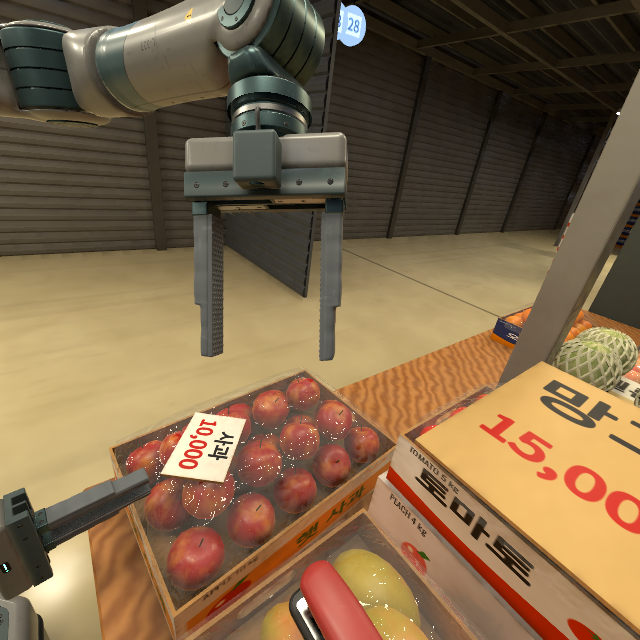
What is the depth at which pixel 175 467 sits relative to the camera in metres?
0.532

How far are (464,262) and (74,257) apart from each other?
15.451ft

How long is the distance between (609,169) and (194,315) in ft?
7.421

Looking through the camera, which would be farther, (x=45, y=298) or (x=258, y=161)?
(x=45, y=298)

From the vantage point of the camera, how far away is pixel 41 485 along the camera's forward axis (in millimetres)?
1129

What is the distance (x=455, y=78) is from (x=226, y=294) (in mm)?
5096

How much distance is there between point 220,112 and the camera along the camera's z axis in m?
3.376

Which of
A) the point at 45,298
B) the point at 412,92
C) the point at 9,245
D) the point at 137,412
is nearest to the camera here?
the point at 137,412

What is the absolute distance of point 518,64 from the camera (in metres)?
4.658

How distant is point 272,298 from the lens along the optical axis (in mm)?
2781

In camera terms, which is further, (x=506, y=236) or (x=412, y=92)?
(x=506, y=236)

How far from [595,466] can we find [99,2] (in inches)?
156.83

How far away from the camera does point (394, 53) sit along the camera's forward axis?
427.8 cm

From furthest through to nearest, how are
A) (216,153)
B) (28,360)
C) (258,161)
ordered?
(28,360) → (216,153) → (258,161)

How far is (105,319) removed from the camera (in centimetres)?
214.6

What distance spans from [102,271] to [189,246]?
1.086 meters

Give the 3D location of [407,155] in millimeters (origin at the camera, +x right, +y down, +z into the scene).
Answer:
(1348, -2534, 5084)

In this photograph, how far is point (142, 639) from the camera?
1.607ft

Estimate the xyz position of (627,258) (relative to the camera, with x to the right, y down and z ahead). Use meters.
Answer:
(1.819, -0.364, 1.952)

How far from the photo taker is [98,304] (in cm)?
231.3

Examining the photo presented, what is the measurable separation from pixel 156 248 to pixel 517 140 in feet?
24.096

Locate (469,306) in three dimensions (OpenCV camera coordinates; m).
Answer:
(1.449, -0.131, 3.198)

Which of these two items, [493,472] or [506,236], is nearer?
[493,472]
